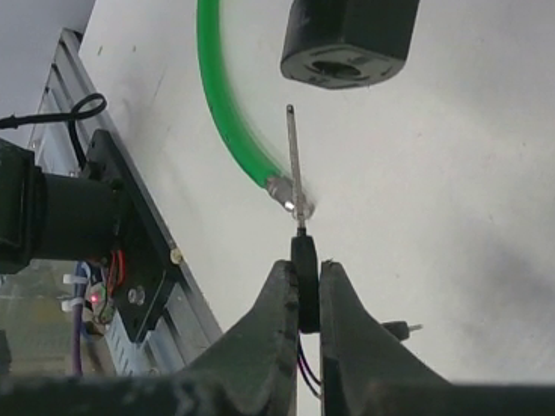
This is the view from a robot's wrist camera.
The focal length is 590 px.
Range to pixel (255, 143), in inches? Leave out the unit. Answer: 12.8
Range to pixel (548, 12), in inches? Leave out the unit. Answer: 7.6
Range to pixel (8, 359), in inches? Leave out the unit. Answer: 28.3
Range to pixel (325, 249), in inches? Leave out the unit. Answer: 10.6
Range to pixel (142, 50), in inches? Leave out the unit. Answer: 18.7
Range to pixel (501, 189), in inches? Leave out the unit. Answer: 7.9
